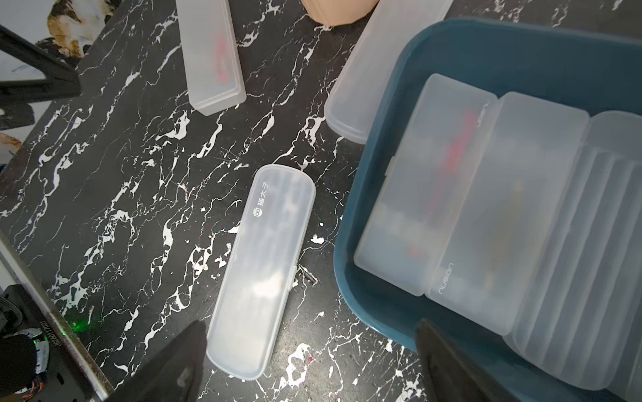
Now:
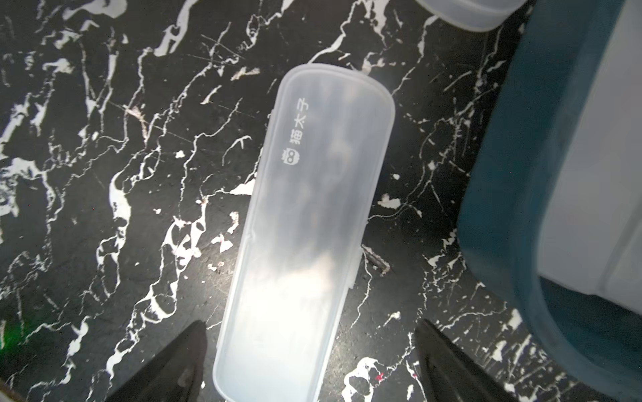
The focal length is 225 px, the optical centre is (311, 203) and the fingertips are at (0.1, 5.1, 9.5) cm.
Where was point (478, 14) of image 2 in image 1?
[360, 138]
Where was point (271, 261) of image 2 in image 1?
[246, 274]
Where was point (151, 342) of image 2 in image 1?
[173, 325]
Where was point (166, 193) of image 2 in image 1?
[193, 231]
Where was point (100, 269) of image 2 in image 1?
[151, 276]
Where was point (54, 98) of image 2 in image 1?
[143, 179]
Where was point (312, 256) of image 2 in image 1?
[271, 271]
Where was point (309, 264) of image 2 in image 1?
[268, 276]
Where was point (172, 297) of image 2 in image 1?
[188, 295]
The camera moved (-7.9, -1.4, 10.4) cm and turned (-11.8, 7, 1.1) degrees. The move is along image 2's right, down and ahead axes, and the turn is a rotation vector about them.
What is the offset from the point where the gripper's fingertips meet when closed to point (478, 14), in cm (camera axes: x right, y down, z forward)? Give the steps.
In image 1: (360, 138)
Lens distortion: small
With the camera's turn undone = (360, 138) rotated by (11.8, -7, -1.1) degrees = (333, 85)
Shift in x = 333 − 478 = -145 px
Pixels from centre = 333 − 311 = 22 px
Depth = (focal length × move right − pixels from centre × move ahead) ÷ shift = (225 × (-7.9) − 22 × 10.4) ÷ (-145) = (-1777.5 − 228.8) ÷ (-145) = -2006.3 ÷ (-145) = 13.8 cm
Right of the camera ≈ 10.3 cm
Down from the camera ≈ -10.8 cm
Offset = (right, down, depth) − fingertips = (10.3, -10.8, 13.8) − (0.1, 5.1, 9.5) = (10.2, -15.9, 4.3) cm
If I closed now, would that point be between the fingertips? no
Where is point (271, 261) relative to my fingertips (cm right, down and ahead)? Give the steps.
In image 1: (246, 274)
Lens distortion: small
With the camera's turn undone = (246, 274) rotated by (11.8, -7, -1.1) degrees = (219, 229)
Shift in x = 219 − 271 = -52 px
Pixels from centre = 219 − 311 = -92 px
Depth = (focal length × move right − pixels from centre × move ahead) ÷ shift = (225 × (-7.9) − (-92) × 10.4) ÷ (-52) = (-1777.5 − (-956.8)) ÷ (-52) = -820.7 ÷ (-52) = 15.8 cm
Right of the camera ≈ -2.8 cm
Down from the camera ≈ 3.8 cm
Offset = (right, down, depth) − fingertips = (-2.8, 3.8, 15.8) − (0.1, 5.1, 9.5) = (-2.9, -1.3, 6.3) cm
If I closed now, would that point be between the fingertips? no
